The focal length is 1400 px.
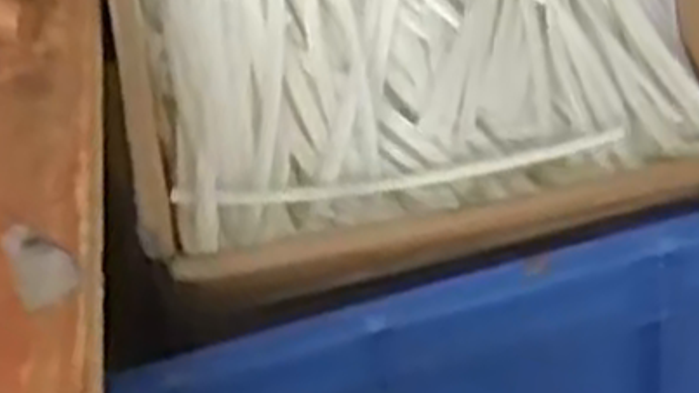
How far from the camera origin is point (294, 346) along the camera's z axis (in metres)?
0.641

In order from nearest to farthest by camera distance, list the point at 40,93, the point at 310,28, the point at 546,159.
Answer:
the point at 40,93, the point at 546,159, the point at 310,28

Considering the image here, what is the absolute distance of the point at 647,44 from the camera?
765 millimetres

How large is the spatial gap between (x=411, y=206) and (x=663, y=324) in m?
0.140

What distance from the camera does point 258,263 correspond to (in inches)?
25.63

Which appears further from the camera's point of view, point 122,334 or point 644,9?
point 644,9

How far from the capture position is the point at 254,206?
723 mm

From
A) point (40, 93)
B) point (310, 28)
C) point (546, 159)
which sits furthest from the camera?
point (310, 28)

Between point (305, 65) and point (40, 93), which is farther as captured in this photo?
point (305, 65)

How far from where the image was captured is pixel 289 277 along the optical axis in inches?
25.95

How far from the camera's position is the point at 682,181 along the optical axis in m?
0.679

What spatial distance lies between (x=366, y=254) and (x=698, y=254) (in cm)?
15.6

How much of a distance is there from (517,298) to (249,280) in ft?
0.408

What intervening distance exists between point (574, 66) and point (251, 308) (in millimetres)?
229

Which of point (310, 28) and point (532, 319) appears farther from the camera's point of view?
point (310, 28)

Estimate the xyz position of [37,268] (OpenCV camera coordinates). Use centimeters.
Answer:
(-12.3, 2.8, 56.3)

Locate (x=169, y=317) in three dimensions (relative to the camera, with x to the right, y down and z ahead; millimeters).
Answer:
(-85, 57, 677)

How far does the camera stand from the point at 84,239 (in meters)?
0.580

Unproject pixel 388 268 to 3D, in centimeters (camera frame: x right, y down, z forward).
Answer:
(1.9, 3.4, 66.9)

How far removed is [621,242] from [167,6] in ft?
1.010

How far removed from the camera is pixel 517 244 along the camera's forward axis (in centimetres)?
67.1

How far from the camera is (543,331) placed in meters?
0.671

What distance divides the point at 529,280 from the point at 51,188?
0.214 m
